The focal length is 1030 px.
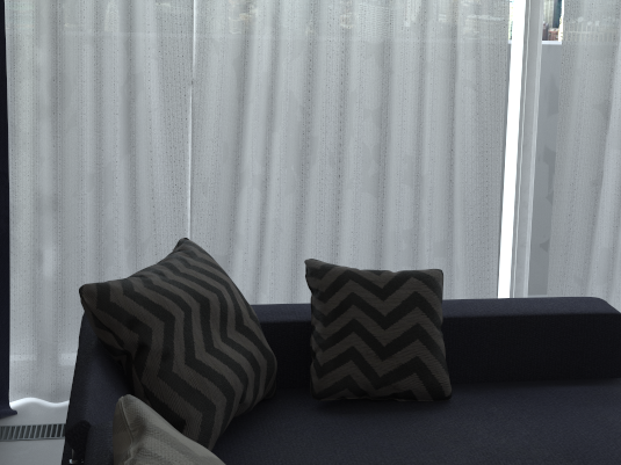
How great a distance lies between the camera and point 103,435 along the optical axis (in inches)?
79.1

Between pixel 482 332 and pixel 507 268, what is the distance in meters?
0.84

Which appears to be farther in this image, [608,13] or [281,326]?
[608,13]

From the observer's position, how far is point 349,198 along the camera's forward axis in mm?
3643

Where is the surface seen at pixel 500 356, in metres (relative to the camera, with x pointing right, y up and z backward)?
(0.57, -0.37, -3.13)

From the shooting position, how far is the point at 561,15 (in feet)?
12.3

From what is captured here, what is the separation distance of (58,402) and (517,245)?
5.68ft

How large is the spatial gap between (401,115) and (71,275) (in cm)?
127

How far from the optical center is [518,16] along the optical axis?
3666mm

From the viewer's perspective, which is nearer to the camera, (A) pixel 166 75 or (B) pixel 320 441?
(B) pixel 320 441

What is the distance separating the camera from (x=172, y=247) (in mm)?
3560

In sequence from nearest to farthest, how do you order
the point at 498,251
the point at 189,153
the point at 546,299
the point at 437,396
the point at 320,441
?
the point at 320,441 < the point at 437,396 < the point at 546,299 < the point at 189,153 < the point at 498,251

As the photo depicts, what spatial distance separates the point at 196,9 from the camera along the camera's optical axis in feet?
11.0

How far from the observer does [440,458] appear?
2548 mm

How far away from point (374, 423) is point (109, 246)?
1.24m

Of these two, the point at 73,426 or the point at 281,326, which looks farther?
the point at 281,326

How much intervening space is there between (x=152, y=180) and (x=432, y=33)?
1.10 metres

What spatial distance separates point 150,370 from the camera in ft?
8.11

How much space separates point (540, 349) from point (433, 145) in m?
0.86

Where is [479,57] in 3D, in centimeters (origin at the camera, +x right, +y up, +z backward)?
(60, 61, -356)

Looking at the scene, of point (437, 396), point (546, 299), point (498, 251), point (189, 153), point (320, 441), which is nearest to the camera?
point (320, 441)

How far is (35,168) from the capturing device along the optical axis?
11.3ft

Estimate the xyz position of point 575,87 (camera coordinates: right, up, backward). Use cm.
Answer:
(94, 52, -361)
